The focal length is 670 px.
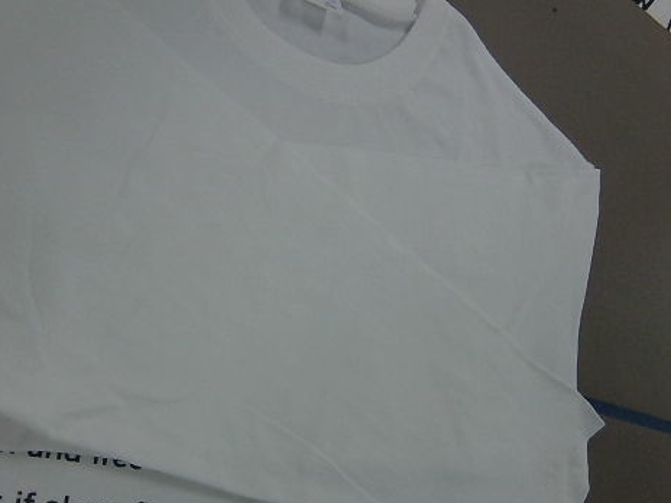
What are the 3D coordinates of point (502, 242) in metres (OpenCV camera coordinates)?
(0.114, -0.006, 0.459)

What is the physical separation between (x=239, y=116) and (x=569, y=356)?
27.9 cm

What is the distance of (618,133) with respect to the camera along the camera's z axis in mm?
588

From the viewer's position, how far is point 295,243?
1.186ft

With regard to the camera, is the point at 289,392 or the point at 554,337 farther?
the point at 554,337

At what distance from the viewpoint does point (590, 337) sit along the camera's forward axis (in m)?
0.498

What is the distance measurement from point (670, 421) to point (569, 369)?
13.9cm

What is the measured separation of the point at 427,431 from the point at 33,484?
0.209m

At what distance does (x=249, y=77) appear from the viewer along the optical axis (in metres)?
0.373

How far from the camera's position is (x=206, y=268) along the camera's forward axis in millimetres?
327

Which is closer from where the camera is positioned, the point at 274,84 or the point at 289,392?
the point at 289,392

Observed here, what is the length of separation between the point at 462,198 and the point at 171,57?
8.07 inches

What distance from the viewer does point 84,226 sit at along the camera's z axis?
29.8cm

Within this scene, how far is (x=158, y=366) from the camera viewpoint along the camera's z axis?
0.301m

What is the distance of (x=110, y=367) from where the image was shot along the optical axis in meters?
0.288

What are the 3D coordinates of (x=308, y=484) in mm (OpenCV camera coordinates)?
(-13, 116, 328)

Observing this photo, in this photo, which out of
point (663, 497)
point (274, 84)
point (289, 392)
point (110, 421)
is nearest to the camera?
point (110, 421)

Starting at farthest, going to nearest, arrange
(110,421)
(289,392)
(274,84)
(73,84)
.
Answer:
1. (274,84)
2. (289,392)
3. (73,84)
4. (110,421)

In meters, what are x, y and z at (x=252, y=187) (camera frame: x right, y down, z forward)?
(-0.043, -0.034, 0.355)

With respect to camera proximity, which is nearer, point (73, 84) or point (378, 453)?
point (73, 84)

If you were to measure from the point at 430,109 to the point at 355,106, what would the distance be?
6.4 cm

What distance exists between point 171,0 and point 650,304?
0.435 meters

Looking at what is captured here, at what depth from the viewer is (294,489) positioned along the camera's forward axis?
32.3 centimetres
